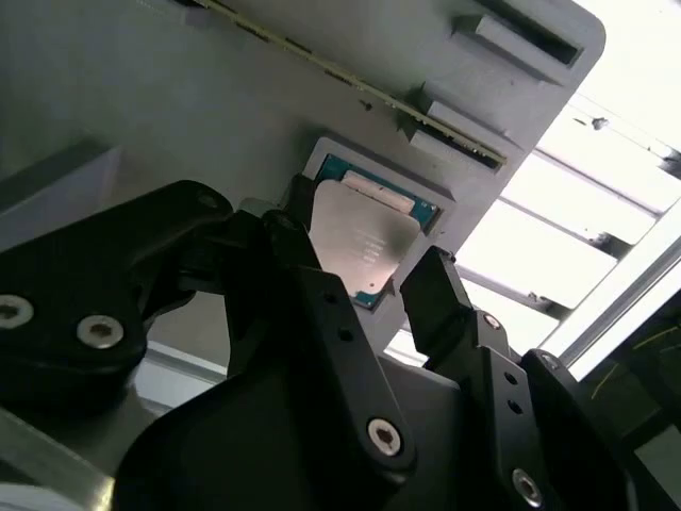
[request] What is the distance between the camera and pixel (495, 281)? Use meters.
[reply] 0.199m
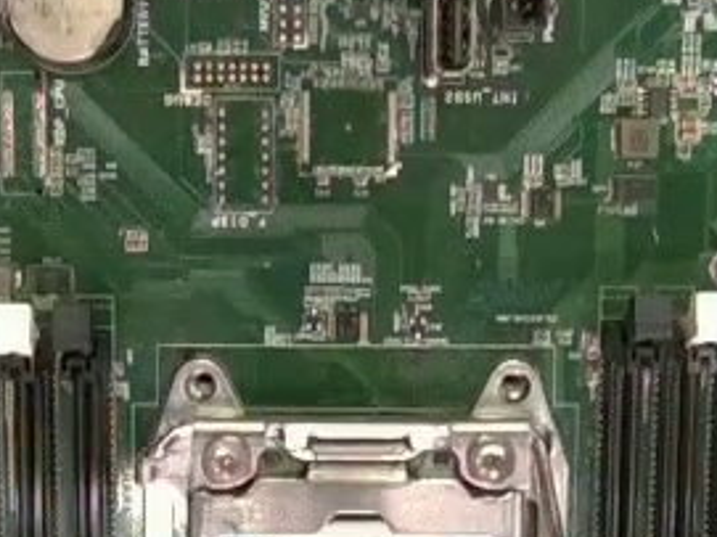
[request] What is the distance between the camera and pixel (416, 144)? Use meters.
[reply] 0.188m
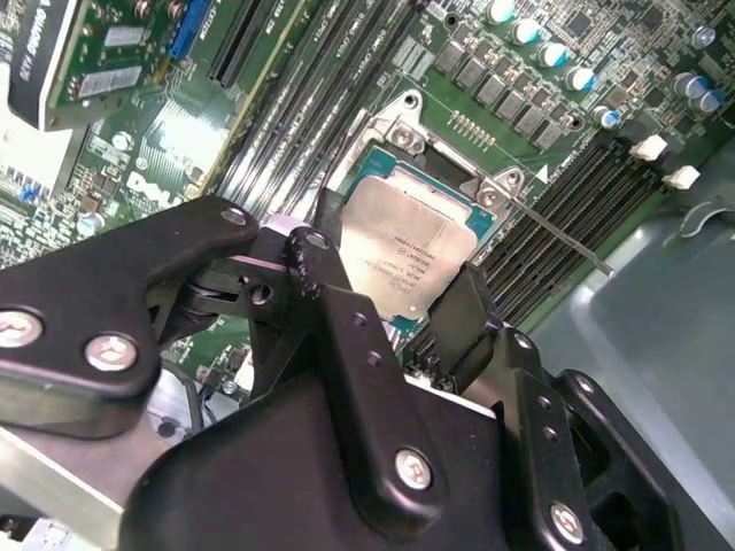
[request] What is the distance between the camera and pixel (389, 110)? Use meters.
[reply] 0.187m
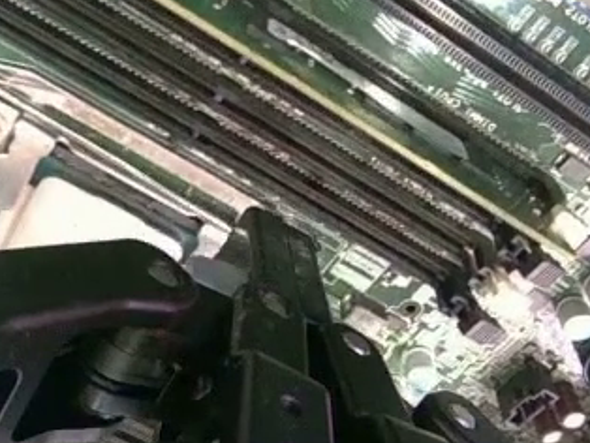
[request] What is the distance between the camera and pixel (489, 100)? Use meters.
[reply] 0.171m
